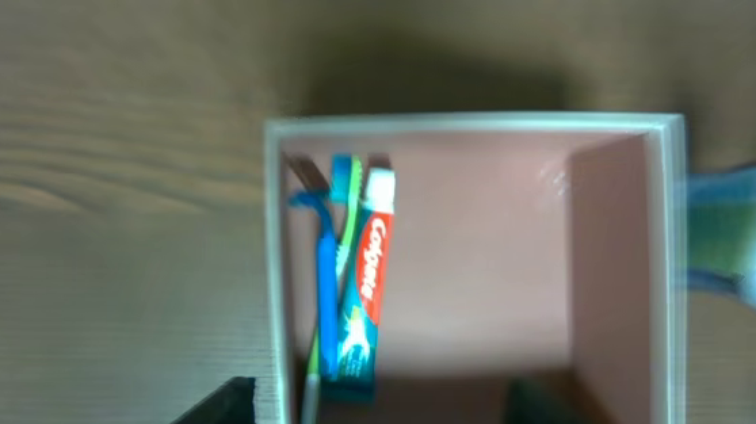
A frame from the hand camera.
What is the remaining forward travel for the fingers to reach the toothpaste tube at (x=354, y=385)? (in centimeters) Reply in plain English.
Looks like 13.7 cm.

The blue bottle left of the gripper? Reply YES or NO.
NO.

Would moving the gripper 20 cm in its pointing direction leave it still before the blue bottle? Reply YES or NO.
NO.

